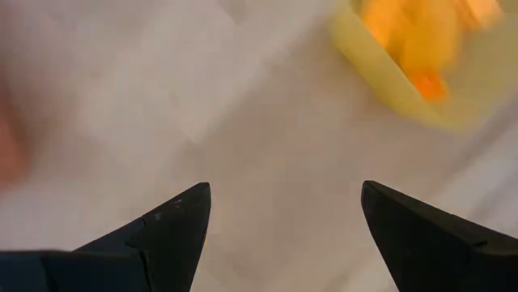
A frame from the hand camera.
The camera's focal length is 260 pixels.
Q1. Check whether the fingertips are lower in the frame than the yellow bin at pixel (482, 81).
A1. yes

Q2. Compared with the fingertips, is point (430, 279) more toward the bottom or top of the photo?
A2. bottom

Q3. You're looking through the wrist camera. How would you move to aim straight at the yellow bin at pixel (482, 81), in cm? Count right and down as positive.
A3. (19.2, -3.2)

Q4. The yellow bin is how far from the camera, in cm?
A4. 23.7

